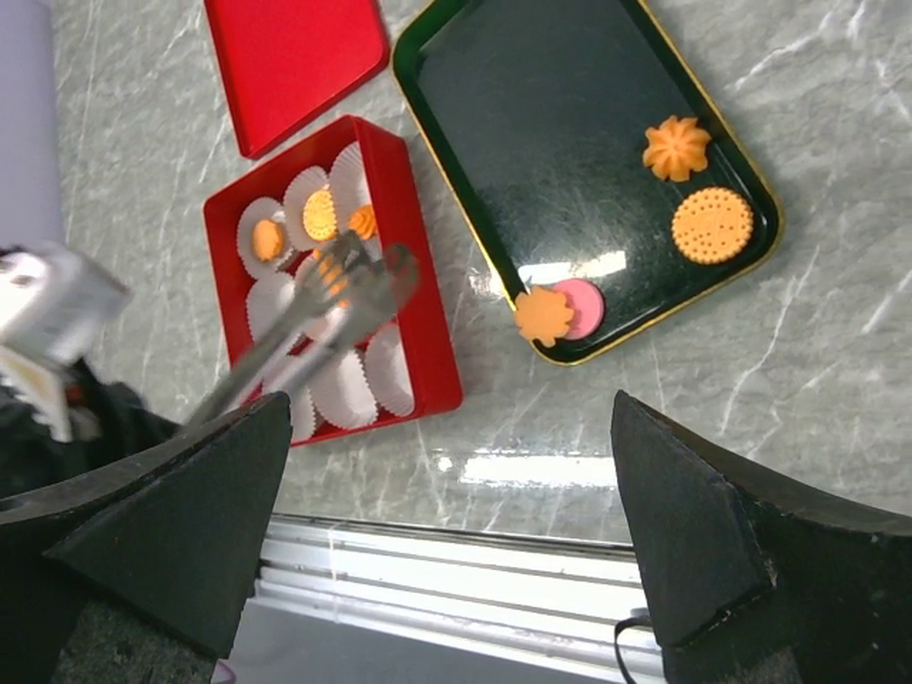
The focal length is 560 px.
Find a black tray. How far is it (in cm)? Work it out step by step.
Pixel: (536, 99)
Endpoints: (463, 208), (694, 78)
Size in the image = √((694 − 463)² + (208 − 78)²) = 265 px
Actual size ≈ 18.4 cm
Distance from the camera = focal length × actual size ÷ size in the image = 560 × 18.4 ÷ 265 = 38.9 cm
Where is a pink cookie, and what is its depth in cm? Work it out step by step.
Pixel: (584, 298)
Endpoints: (574, 279), (588, 335)
Size in the image = √((588 − 574)² + (335 − 279)²) = 58 px
Actual size ≈ 4.1 cm
Distance from the camera = focal length × actual size ÷ size in the image = 560 × 4.1 ÷ 58 = 39.6 cm
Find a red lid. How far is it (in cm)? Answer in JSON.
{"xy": [292, 56], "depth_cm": 55.7}
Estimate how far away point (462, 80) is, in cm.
45.9
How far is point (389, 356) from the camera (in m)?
0.49
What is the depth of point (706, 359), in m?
0.37
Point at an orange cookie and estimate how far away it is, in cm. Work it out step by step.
Pixel: (714, 221)
Endpoints: (673, 225), (751, 225)
Size in the image = 751 − 673 = 78 px
Actual size ≈ 4.7 cm
Distance from the camera = focal length × actual size ÷ size in the image = 560 × 4.7 ÷ 78 = 33.7 cm
